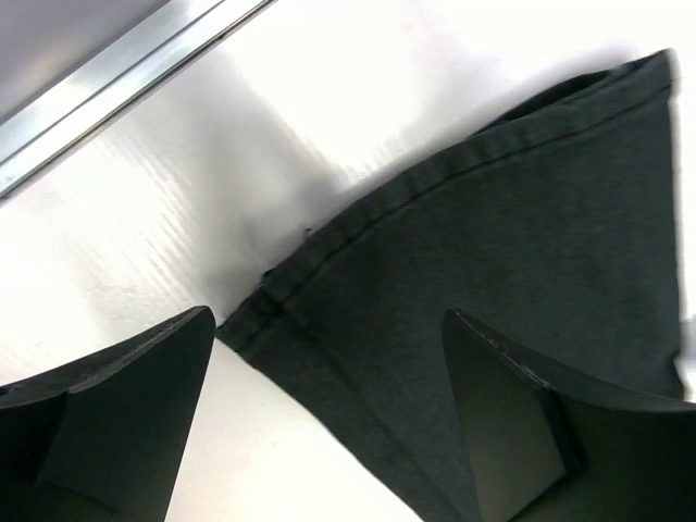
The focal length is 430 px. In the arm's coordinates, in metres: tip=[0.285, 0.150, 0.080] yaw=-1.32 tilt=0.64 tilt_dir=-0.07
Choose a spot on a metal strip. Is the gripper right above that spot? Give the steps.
Metal strip: at (109, 76)
Where the gripper would land: (305, 271)
Offset right in the image ≈ -0.077 m
Offset up in the image ≈ 0.085 m
Image right, in the arm's axes = (cos(yaw), sin(yaw)) = (cos(-1.32), sin(-1.32)) = (0.248, -0.969)
Image up, in the arm's axes = (-sin(yaw), cos(yaw)) = (0.969, 0.248)
Move = offset right · image right + offset up · image up = -0.077 · (0.248, -0.969) + 0.085 · (0.969, 0.248) = (0.063, 0.096) m
Target = tip + move = (0.285, 0.150) + (0.063, 0.096) = (0.348, 0.246) m
Distance to move = √(0.063² + 0.096²) = 0.115 m
Lined up (within 0.02 m)? 0.115 ≥ 0.02, so no
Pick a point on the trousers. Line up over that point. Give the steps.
Trousers: at (522, 250)
Where the gripper would land: (305, 271)
Offset right in the image ≈ 0.115 m
Offset up in the image ≈ 0.005 m
Image right, in the arm's axes = (cos(yaw), sin(yaw)) = (cos(-1.32), sin(-1.32)) = (0.248, -0.969)
Image up, in the arm's axes = (-sin(yaw), cos(yaw)) = (0.969, 0.248)
Move = offset right · image right + offset up · image up = 0.115 · (0.248, -0.969) + 0.005 · (0.969, 0.248) = (0.033, -0.110) m
Target = tip + move = (0.285, 0.150) + (0.033, -0.110) = (0.318, 0.040) m
Distance to move = √(0.033² + (-0.110)²) = 0.115 m
Already lined up (within 0.02 m)? 0.115 ≥ 0.02, so no
